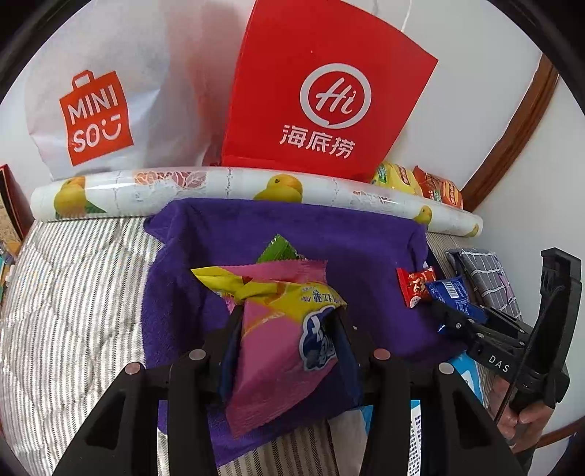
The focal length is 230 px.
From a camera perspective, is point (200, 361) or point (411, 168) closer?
point (200, 361)

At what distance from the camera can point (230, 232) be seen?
0.742ft

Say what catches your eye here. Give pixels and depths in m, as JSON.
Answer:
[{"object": "pink-and-yellow snack packet", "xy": [278, 352], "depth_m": 0.088}, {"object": "green packet", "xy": [279, 251], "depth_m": 0.162}, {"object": "purple towel", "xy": [366, 234], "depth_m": 0.285}]

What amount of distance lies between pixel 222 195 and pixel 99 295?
0.16m

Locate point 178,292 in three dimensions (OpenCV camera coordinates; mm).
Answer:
(-82, 29, 154)

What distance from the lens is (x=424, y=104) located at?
304 mm

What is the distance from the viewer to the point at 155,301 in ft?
0.43

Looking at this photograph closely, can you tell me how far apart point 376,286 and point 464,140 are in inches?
18.94

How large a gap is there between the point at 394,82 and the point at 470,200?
1.824 feet

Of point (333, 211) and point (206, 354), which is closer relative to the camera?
point (206, 354)

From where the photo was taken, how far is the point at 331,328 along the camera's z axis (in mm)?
105

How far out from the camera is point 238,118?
21.0cm

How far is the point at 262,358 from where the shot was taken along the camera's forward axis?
0.09m

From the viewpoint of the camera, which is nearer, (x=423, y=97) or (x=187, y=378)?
(x=187, y=378)

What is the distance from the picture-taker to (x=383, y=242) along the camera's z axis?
29.2cm

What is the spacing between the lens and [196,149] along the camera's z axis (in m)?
0.24

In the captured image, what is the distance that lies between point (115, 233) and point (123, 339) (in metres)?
0.12

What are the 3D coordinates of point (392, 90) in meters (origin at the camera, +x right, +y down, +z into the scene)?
(0.125, -0.194, 0.193)
